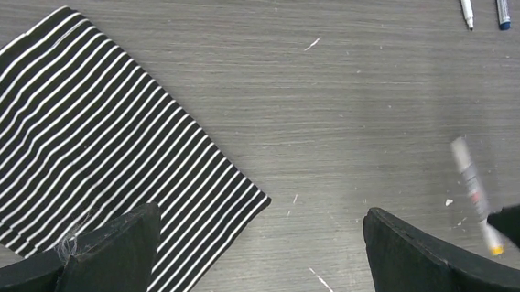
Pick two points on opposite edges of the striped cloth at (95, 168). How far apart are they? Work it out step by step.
Actual size: about 20.3 cm
Endpoints: (17, 253), (165, 92)
Size in the image = sqrt((165 - 17)^2 + (253 - 92)^2) = 219 px
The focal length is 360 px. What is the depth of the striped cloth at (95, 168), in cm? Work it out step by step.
Distance from the camera = focal length * actual size / size in the image = 360 * 20.3 / 219 = 33.4 cm
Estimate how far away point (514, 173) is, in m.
0.434
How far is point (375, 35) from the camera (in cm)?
41.6
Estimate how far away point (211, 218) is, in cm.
35.6
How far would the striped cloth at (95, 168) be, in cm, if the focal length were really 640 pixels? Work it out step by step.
Distance from the camera = focal length * actual size / size in the image = 640 * 20.3 / 219 = 59.3 cm
